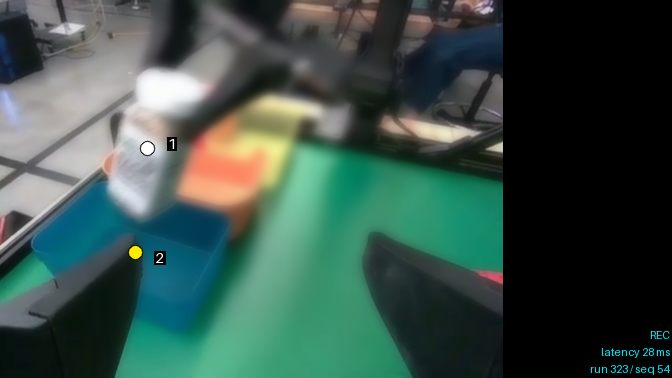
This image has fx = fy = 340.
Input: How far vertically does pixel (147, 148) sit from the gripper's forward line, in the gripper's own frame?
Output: Up 0.3cm.
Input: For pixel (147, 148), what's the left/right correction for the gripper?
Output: Left 6.2cm.
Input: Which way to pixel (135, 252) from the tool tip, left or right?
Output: Left.
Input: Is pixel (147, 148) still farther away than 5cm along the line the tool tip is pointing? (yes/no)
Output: Yes.
